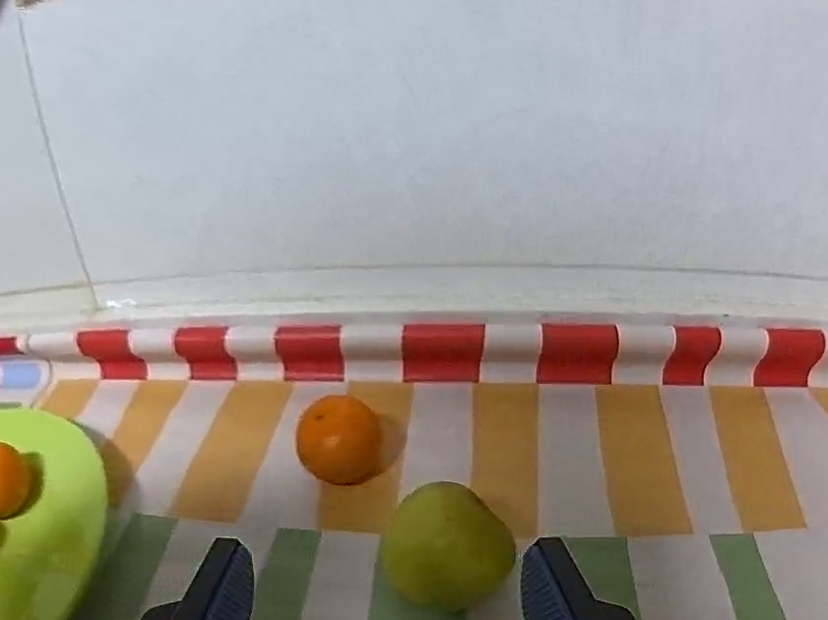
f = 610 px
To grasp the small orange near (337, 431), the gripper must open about 4 centimetres.
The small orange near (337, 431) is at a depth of 27 centimetres.
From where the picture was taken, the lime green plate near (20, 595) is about 23 centimetres away.
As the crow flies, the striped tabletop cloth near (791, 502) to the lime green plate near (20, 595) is 37 centimetres.
